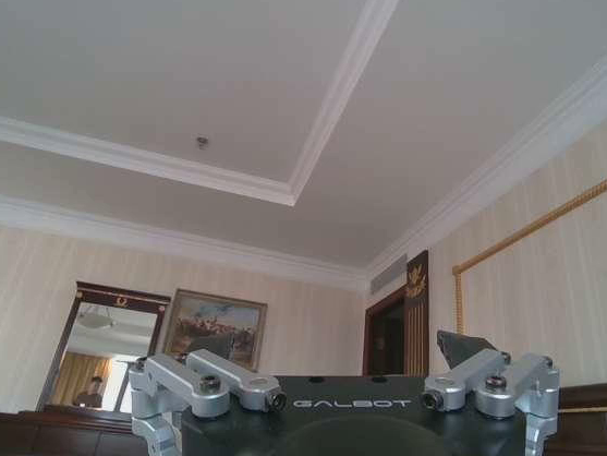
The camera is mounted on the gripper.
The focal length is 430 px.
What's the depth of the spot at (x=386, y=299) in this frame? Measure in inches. It's roughly 140.5 inches from the lens.
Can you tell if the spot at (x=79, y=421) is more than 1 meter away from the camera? Yes.
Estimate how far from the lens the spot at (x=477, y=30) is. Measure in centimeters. Maybe 175.8 centimeters.
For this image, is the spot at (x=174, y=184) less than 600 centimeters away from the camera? Yes.
